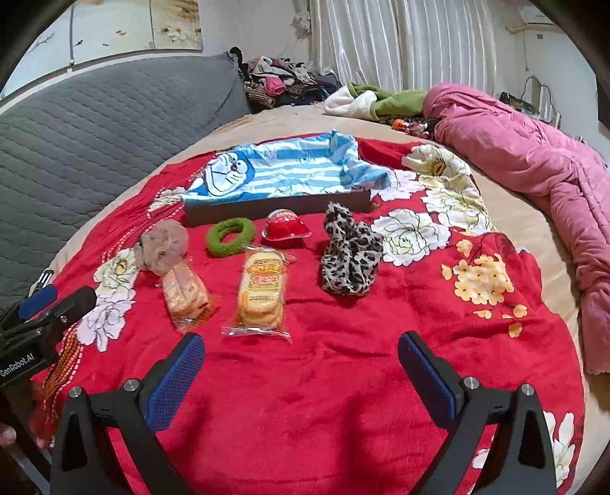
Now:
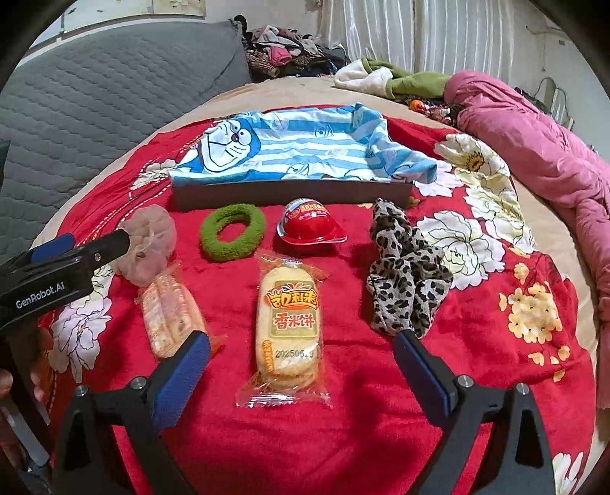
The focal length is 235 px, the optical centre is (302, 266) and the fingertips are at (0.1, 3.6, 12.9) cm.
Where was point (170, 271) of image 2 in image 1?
[184, 262]
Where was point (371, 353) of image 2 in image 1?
[322, 308]
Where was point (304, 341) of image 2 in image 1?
[269, 291]
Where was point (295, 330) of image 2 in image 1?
[264, 285]
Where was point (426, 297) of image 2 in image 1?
[358, 262]
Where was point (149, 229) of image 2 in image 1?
[167, 235]
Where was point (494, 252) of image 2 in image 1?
[440, 235]
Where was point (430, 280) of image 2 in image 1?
[363, 251]
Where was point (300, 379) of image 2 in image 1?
[267, 318]
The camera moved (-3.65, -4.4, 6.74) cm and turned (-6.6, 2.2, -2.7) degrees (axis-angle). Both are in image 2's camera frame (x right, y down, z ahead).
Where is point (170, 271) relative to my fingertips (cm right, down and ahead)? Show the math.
In image 1: (184, 262)
Lens distortion: noticeable, but triangulation still works here
Without the rotation = (184, 262) rotated by (6.6, -2.2, 2.7) degrees = (172, 228)
Disparity in y = 228 - 271 = -43 px
Pixels from centre = 228 - 266 = -38 px
Depth = (focal length * move down - pixels from centre * move ahead) / disparity = (235 * (-4.4) - (-38) * 6.74) / (-43) = (-1034 - (-256.12)) / (-43) = -777.88 / (-43) = 18.1 cm
Right of the camera ~ -11.5 cm
Down from the camera ~ 0.5 cm
Offset = (right, down, depth) - fingertips = (-11.5, 0.5, 18.1) - (0.1, 3.6, 12.9) = (-11.6, -3.1, 5.2) cm
Between the fingers? no
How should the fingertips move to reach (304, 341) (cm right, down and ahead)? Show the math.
In image 1: (269, 291)
Lens distortion: small
Without the rotation = (269, 291) rotated by (6.6, -2.2, 2.7) degrees = (259, 262)
Disparity in y = 262 - 341 = -79 px
Pixels from centre = 262 - 266 = -4 px
Depth = (focal length * move down - pixels from centre * move ahead) / disparity = (235 * (-4.4) - (-4) * 6.74) / (-79) = (-1034 - (-26.96)) / (-79) = -1007.04 / (-79) = 12.7 cm
Right of the camera = (x - centre x) * depth / focal length = (304 - 302) * 12.7 / 235 = 0.1 cm
Down from the camera = (y - centre y) * depth / focal length = (341 - 266) * 12.7 / 235 = 4.1 cm
Offset = (right, down, depth) - fingertips = (0.1, 4.1, 12.7) - (0.1, 3.6, 12.9) = (0.0, 0.5, -0.2) cm
Between the fingers? yes
